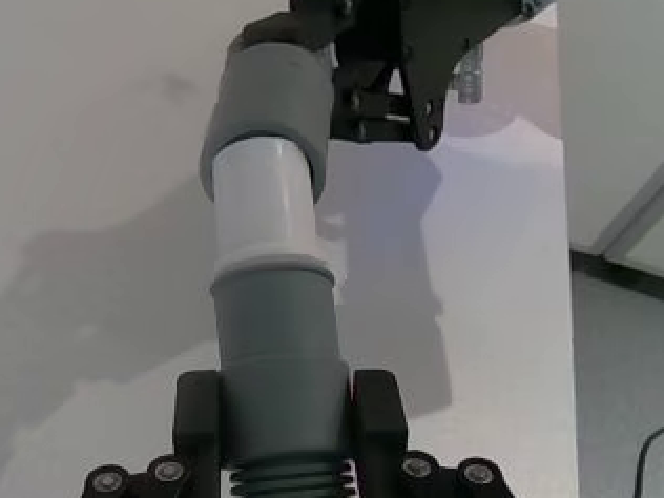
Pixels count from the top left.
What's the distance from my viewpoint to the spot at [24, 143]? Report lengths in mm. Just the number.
377

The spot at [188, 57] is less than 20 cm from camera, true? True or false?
False

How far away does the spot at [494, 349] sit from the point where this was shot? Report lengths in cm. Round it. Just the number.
39

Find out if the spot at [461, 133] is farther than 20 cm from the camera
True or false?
True

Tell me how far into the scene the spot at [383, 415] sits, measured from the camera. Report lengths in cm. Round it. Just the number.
17

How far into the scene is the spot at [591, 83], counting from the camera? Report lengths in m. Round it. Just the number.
1.58

